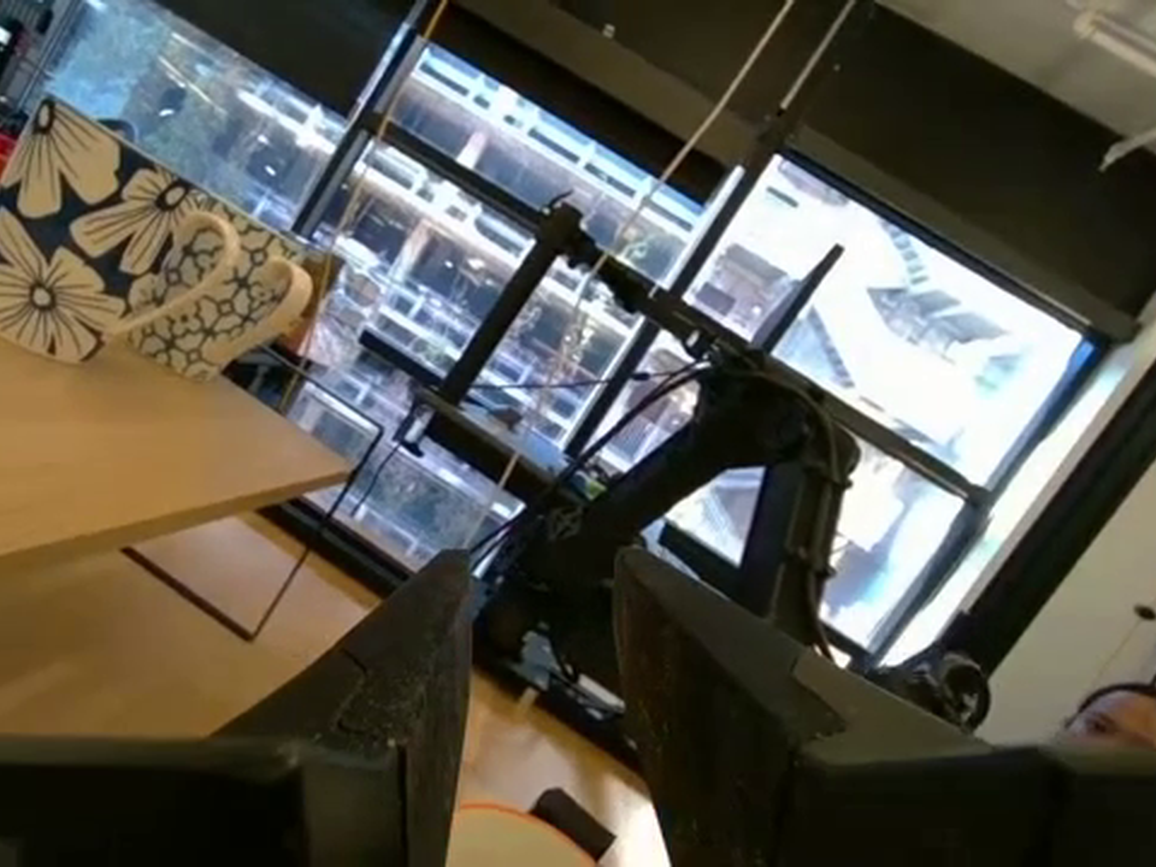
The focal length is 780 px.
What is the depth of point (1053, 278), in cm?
294.4
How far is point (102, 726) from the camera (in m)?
0.396
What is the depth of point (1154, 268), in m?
2.895
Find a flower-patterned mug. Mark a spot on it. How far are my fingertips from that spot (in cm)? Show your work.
Where the fingertips would meet: pixel (539, 577), depth ≈ 11.0 cm
Flower-patterned mug: pixel (92, 208), depth ≈ 35.4 cm
Forward = object depth - fingertip depth = 35.4 - 11.0 = 24.4 cm
Right of the fingertips ≈ -18.1 cm
Down from the fingertips ≈ -12.6 cm
Distance = sqrt(forward^2 + right^2 + down^2) = sqrt(24.4^2 + (-18.1)^2 + (-12.6)^2) = 32.9 cm
